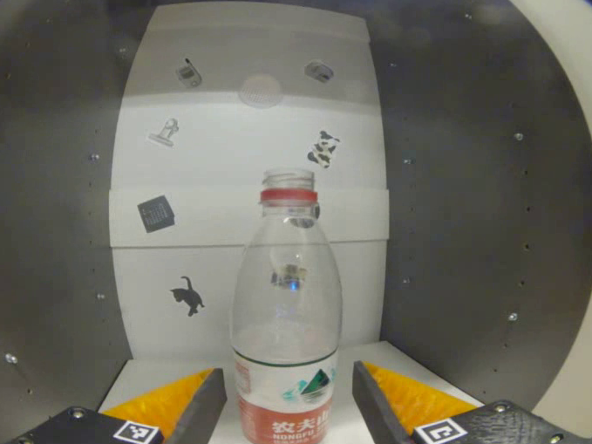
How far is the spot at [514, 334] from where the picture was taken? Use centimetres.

14.9 centimetres.

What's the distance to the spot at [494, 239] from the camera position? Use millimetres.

182 millimetres.

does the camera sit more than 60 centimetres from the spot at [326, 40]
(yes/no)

No.

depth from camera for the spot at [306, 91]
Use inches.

12.5 inches.

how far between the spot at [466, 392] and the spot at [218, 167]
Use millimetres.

366 millimetres.

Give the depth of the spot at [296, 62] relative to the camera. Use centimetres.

31.0 centimetres.

